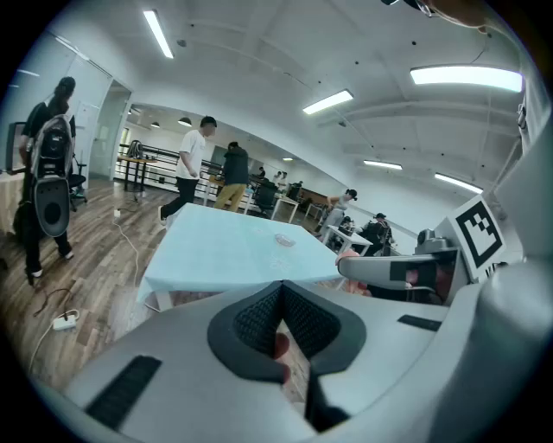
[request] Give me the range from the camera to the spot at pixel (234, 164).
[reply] I'd estimate 1834 millimetres.
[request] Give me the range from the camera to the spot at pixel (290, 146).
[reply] I'd estimate 3402 millimetres.
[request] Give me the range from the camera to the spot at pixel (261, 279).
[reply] I'd estimate 513 millimetres.
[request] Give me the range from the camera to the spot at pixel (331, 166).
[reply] I'd estimate 4227 millimetres.
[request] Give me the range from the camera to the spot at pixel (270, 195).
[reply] I'd estimate 3411 millimetres.
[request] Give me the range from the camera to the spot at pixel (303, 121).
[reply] I'd estimate 3214 millimetres.
